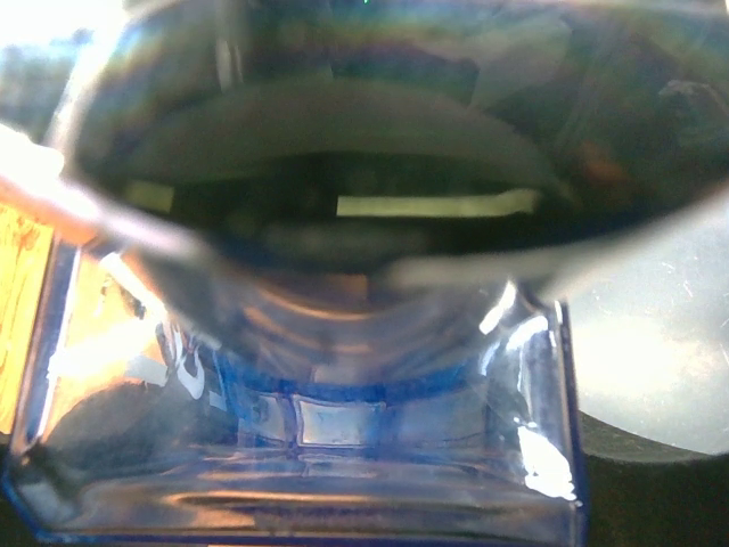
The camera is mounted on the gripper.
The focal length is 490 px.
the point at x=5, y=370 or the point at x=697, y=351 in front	the point at x=5, y=370
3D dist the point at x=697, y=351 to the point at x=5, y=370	28.3 inches
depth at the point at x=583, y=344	21.3 inches
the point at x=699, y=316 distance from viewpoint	22.7 inches
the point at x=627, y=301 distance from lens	22.4 inches
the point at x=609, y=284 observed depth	22.5 inches
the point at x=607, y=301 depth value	22.2 inches
